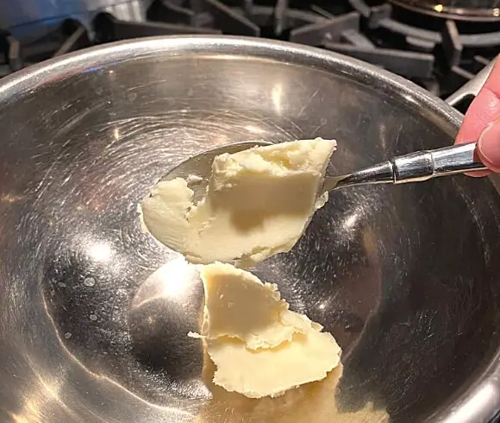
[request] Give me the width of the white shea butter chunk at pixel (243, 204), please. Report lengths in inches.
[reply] 1.6 inches
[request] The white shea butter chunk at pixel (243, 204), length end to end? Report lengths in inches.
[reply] 2.9 inches
